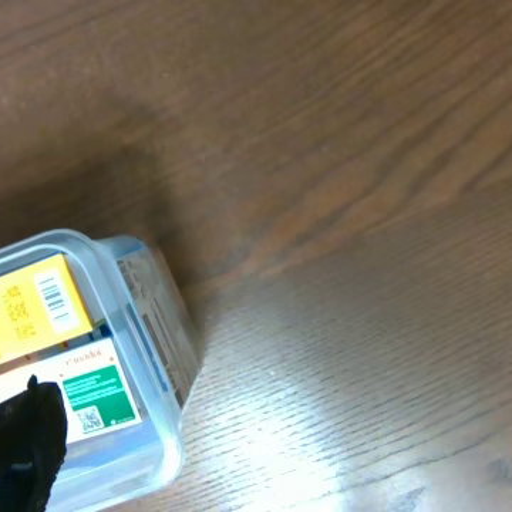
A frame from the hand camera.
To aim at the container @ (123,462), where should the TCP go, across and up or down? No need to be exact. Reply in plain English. Centering the claw on the container @ (123,462) means moving it 10 cm left and 14 cm down.
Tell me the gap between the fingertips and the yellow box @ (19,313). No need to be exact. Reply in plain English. The distance from the fingertips to the yellow box @ (19,313) is 18 cm.
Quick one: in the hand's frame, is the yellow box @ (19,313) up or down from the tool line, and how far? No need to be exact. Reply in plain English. For the arm to point straight at the yellow box @ (19,313), its up/down shift in the end effector's frame is 5 cm down.
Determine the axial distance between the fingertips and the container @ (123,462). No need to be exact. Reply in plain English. The gripper's remaining advance to be level with the container @ (123,462) is 11 cm.
